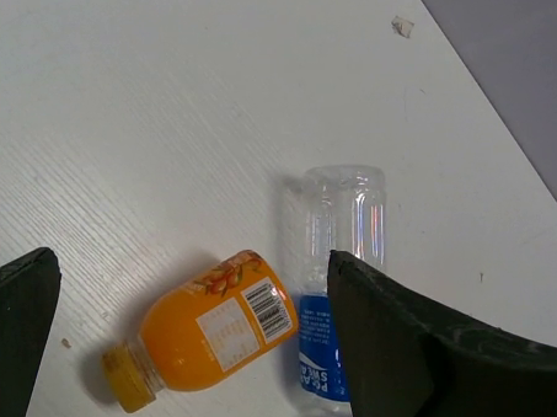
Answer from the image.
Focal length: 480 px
1. Give me the side offset to the bottle seen at (233, 313), measured from the fingertips.
right: 0.8 in
2. is the blue label seen at (322, 377) left of the jaws
Reply YES or NO.
NO
3. For the next grasp on the orange cap seen at (134, 395), shift left or shift right?
left
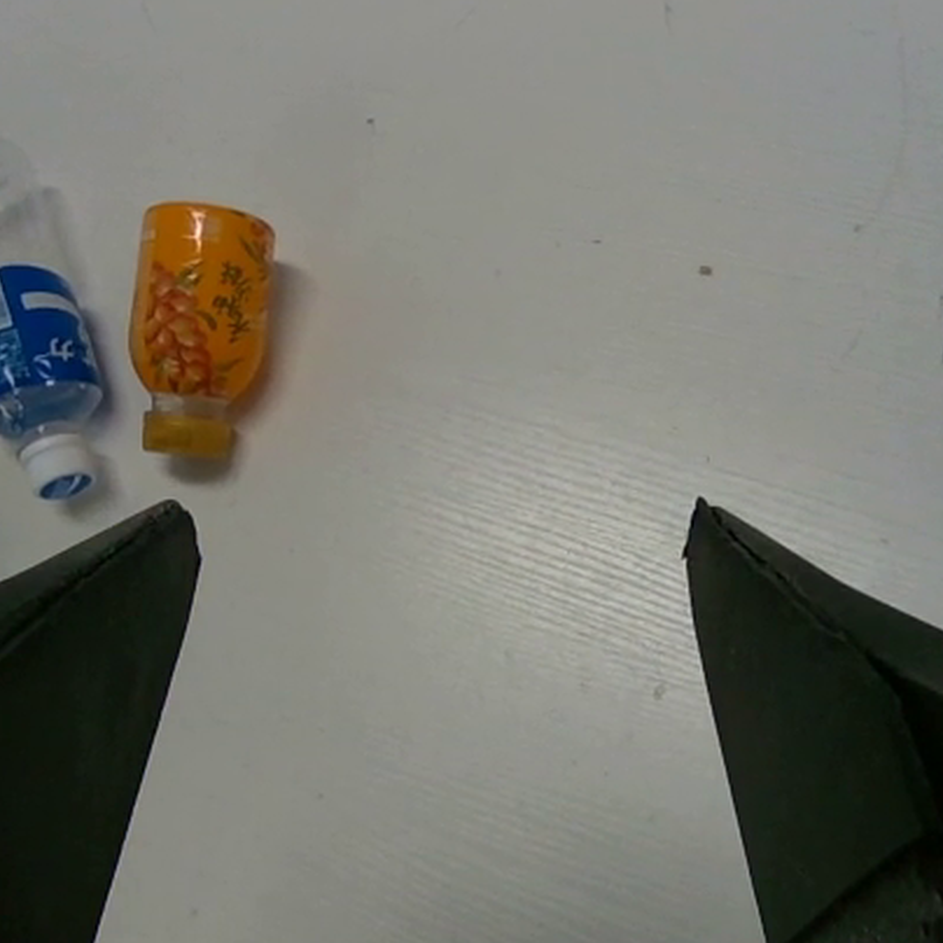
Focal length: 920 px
4. Give me the side offset to the blue label seen at (15, 323), measured from the fingertips.
left: 8.7 in
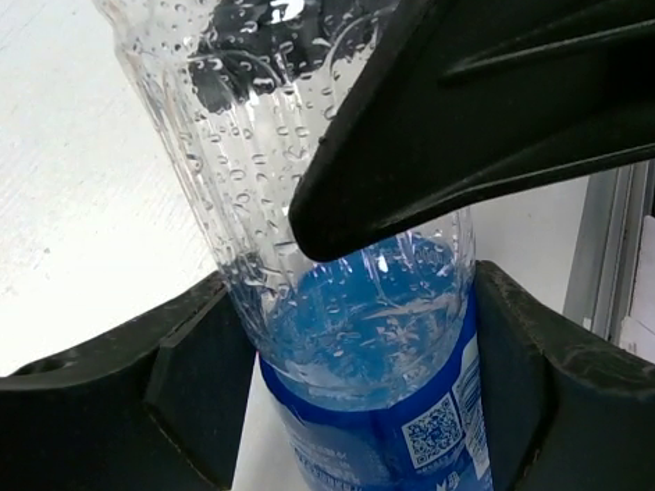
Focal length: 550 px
5. Give me the side offset to the blue label seen at (402, 469), measured from the fingertips.
right: 0.4 in
